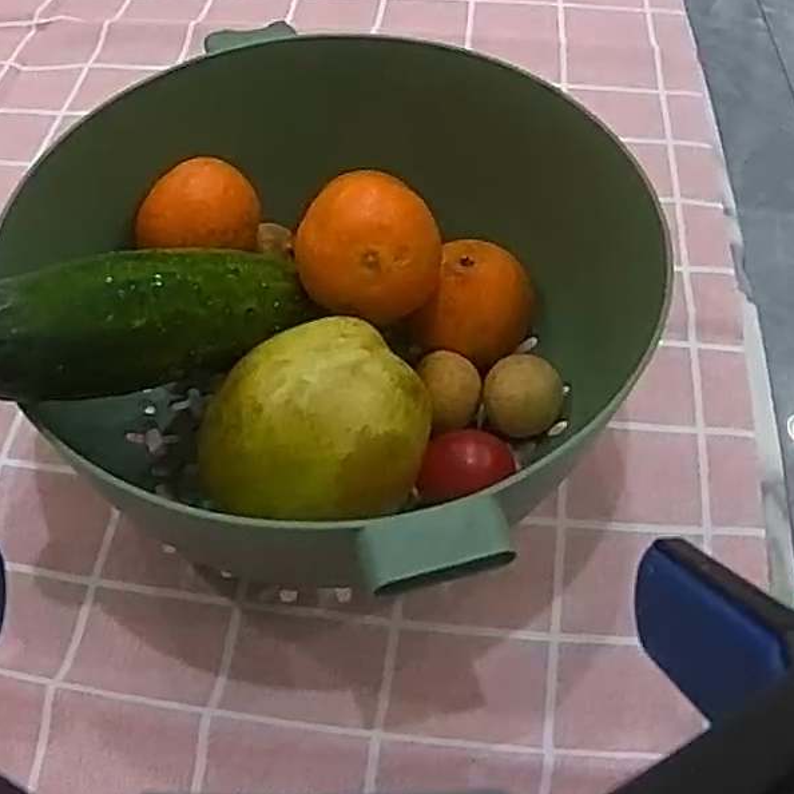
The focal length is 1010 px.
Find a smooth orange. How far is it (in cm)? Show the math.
Position in the image: (483, 302)
Endpoints: (460, 353), (503, 248)
Apparent span = √((503 - 460)² + (353 - 248)²) = 113 px
Physical span ≈ 3.8 cm
Depth = focal length · physical span / apparent span = 1010 · 3.8 / 113 = 34.0 cm
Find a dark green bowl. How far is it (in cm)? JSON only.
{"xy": [505, 157], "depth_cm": 33.3}
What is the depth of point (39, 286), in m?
0.247
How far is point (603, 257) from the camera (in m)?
0.301
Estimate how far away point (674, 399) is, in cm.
32.8
